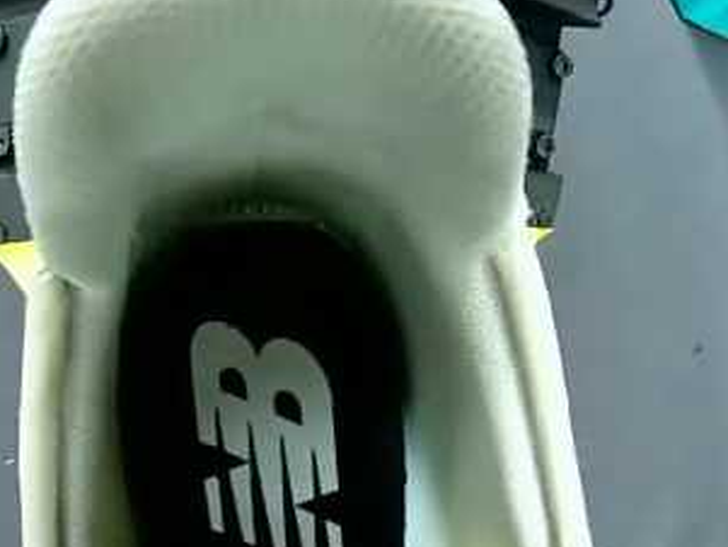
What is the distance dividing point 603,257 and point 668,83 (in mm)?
103

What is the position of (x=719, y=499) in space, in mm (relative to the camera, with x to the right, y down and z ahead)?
(150, 84, 158)

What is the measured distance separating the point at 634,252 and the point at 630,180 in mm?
29

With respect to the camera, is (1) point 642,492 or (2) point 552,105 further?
(1) point 642,492

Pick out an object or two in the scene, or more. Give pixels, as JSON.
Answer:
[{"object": "insole", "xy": [269, 444]}]

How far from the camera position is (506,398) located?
0.206 feet

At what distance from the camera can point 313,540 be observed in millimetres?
100

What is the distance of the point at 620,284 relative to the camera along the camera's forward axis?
16.3 centimetres

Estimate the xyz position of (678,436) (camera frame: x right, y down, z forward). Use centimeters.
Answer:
(12.0, 5.5, 15.8)

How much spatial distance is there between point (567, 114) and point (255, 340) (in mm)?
141

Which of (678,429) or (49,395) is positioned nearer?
(49,395)

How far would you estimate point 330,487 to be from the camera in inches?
4.03

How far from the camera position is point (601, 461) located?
0.492 feet

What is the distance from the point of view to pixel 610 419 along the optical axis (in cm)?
15.3

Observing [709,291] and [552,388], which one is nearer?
[552,388]

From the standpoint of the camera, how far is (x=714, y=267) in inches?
6.90

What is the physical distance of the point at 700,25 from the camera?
0.672 ft

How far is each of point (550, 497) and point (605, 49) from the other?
0.638 feet
